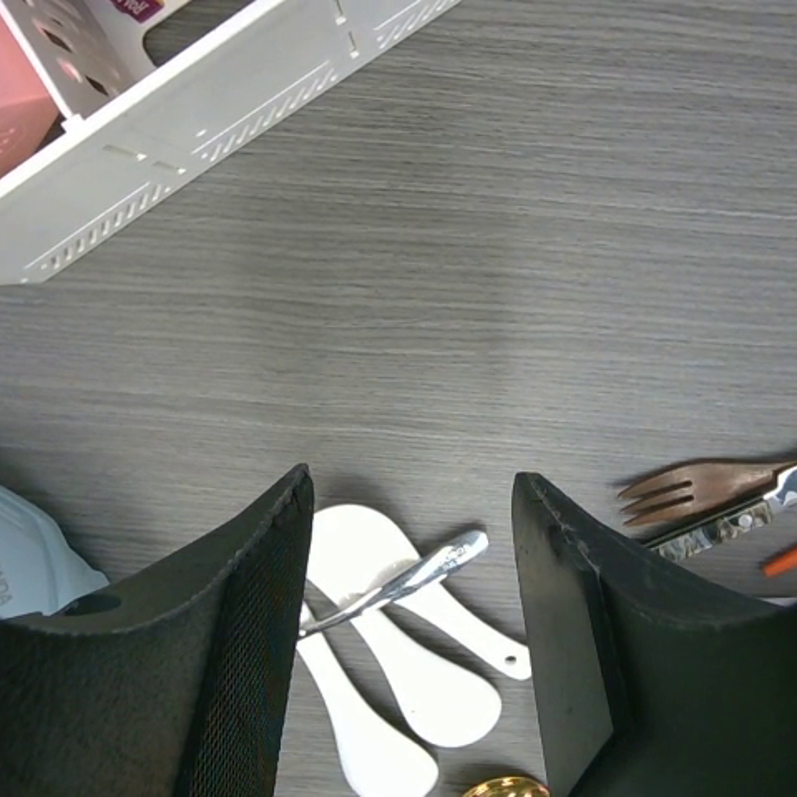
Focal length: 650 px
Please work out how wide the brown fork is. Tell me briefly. About 23 mm across.
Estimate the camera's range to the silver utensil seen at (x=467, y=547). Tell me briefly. Looks like 294 mm.
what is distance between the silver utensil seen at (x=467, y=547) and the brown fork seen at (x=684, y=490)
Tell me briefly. About 101 mm.
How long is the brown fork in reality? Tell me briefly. I'd guess 73 mm.
